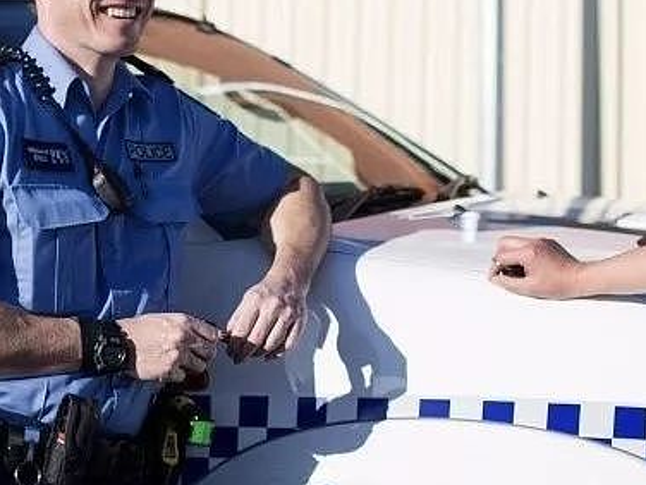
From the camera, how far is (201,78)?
3740mm

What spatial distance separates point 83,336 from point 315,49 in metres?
7.15

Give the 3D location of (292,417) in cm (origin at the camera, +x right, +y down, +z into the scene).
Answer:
(-5, 28, 281)

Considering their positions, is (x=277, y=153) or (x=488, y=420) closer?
(x=488, y=420)

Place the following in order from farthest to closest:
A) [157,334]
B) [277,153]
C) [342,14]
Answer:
[342,14], [277,153], [157,334]

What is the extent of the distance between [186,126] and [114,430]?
560 millimetres

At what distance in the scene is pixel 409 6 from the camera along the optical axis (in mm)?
9330

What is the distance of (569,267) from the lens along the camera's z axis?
2.72m

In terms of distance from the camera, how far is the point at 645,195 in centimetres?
905

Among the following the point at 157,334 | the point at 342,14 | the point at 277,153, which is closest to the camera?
the point at 157,334

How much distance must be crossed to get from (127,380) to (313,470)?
35cm

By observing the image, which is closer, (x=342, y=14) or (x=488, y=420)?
(x=488, y=420)

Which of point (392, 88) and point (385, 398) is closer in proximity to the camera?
point (385, 398)

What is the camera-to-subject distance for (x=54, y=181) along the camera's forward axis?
2.62 metres

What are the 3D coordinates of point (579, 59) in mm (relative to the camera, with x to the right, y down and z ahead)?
(1357, -967, 9038)

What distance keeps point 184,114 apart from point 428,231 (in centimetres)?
54

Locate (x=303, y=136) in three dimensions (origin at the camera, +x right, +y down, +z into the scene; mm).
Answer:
(-43, -231, 3761)

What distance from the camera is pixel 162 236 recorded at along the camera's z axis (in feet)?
9.07

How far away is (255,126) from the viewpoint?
3.72 metres

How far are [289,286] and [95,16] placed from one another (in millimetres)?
526

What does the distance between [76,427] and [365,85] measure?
709cm

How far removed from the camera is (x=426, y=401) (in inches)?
108

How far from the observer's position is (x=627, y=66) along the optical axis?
899 cm
